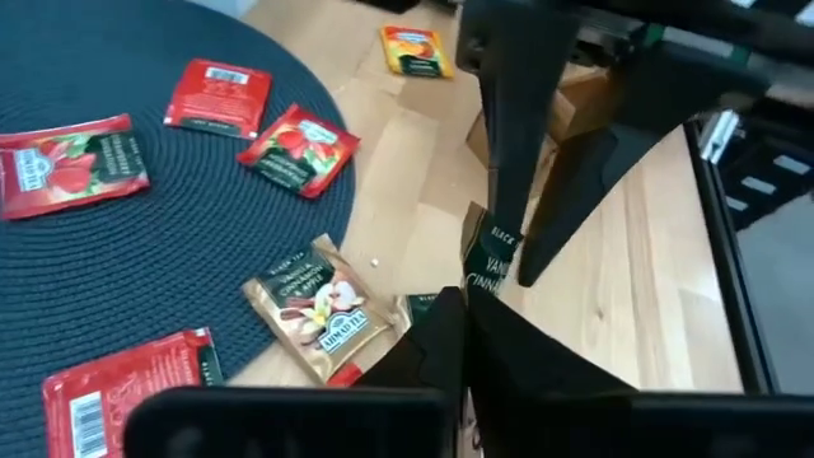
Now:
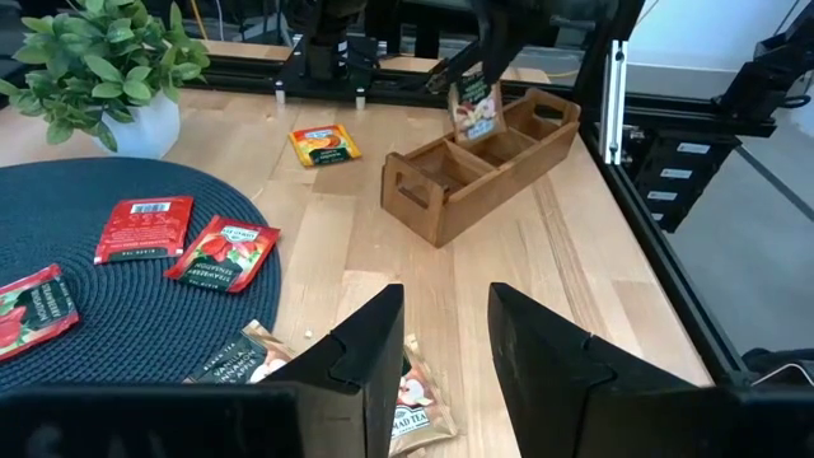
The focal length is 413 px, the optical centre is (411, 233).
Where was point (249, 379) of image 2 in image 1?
[315, 296]
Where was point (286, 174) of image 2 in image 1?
[372, 76]
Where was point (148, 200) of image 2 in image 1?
[225, 66]
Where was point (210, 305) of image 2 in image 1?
[280, 204]
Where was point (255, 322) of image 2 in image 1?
[325, 236]
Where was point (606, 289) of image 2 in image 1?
[671, 295]
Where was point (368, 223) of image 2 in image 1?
[449, 157]
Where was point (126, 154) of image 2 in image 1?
[204, 3]
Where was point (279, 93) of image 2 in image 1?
out of view
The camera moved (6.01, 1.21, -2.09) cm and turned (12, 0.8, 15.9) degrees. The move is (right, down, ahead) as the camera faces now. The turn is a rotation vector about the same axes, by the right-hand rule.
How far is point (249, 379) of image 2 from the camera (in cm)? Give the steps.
Same point in image 1: (315, 296)
Lens distortion: small
Corrected for the turn = (315, 296) rotated by (-12, -0.8, -15.9) degrees = (338, 415)
Disparity in x = 338 − 249 = 89 px
Pixels from centre = 338 − 411 = -73 px
Depth = (focal length × move right − pixels from centre × move ahead) ÷ disparity = (413 × 6.01 − (-73) × (-2.09)) ÷ 89 = (2482.13 − 152.57) ÷ 89 = 2329.56 ÷ 89 = 26.2 cm
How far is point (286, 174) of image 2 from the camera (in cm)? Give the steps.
Same point in image 1: (372, 76)
Lens distortion: small
Corrected for the turn = (372, 76) rotated by (-12, -0.8, -15.9) degrees = (340, 184)
Disparity in x = 340 − 286 = 54 px
Pixels from centre = 340 − 411 = -71 px
Depth = (focal length × move right − pixels from centre × move ahead) ÷ disparity = (413 × 6.01 − (-71) × (-2.09)) ÷ 54 = (2482.13 − 148.39) ÷ 54 = 2333.74 ÷ 54 = 43.2 cm
